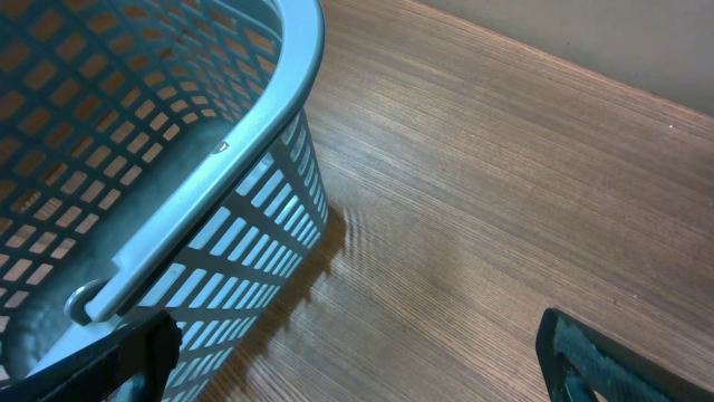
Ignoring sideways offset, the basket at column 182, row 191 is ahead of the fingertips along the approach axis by 6.2 centimetres.
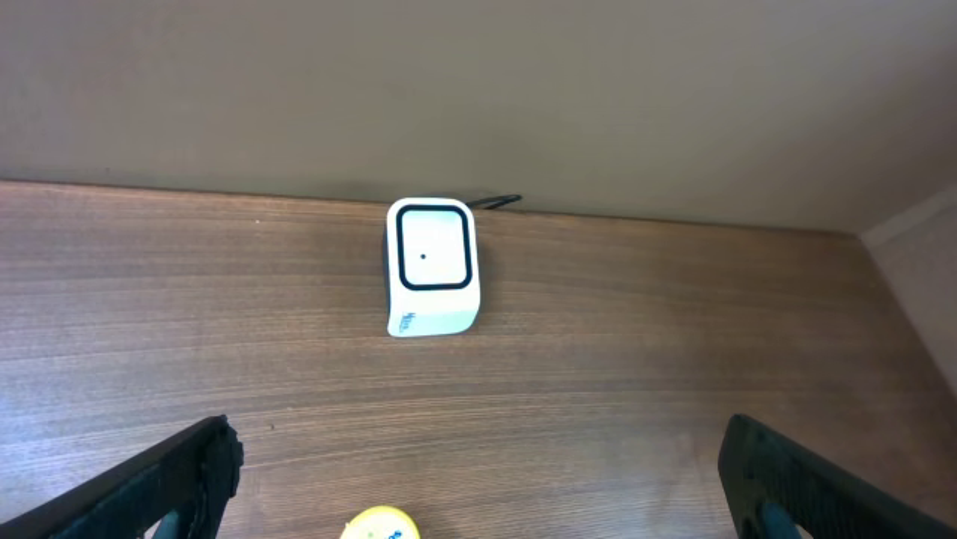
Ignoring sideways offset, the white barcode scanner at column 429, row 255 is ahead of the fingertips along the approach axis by 36.1 centimetres.
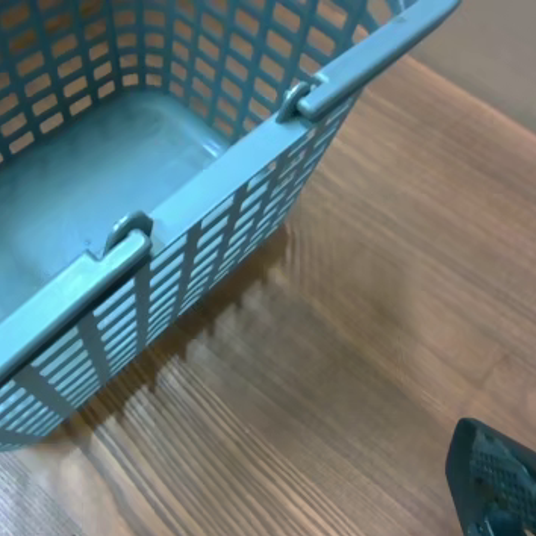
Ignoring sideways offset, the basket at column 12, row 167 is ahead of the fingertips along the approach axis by 40.6 centimetres.
